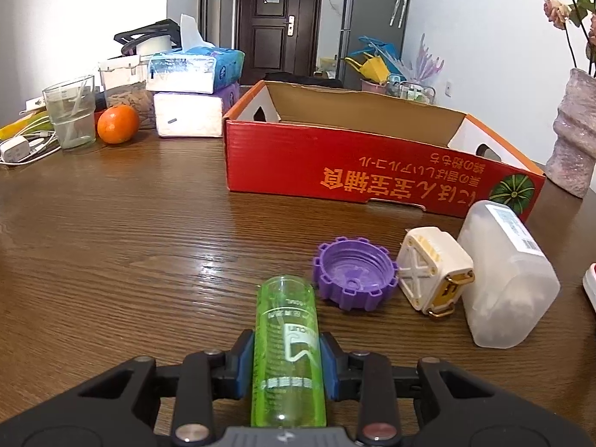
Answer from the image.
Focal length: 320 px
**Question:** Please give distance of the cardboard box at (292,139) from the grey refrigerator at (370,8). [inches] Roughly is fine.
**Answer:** 115 inches.

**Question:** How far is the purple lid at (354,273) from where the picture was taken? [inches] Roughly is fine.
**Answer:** 8 inches.

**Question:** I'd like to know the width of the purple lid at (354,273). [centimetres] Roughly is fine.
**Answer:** 5 centimetres.

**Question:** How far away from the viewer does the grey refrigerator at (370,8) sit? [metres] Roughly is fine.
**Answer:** 2.12 metres.

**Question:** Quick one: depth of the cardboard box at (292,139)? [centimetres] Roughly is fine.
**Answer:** 26 centimetres.

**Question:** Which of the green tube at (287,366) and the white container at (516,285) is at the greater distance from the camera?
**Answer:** The white container.

